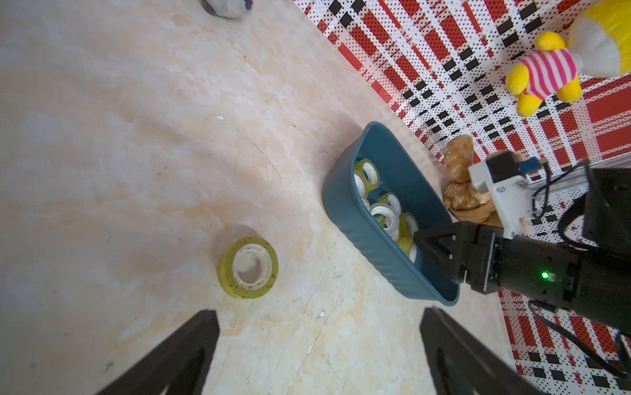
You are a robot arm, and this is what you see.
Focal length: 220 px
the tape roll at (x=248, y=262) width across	5.0 cm
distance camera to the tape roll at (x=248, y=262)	20.3 cm
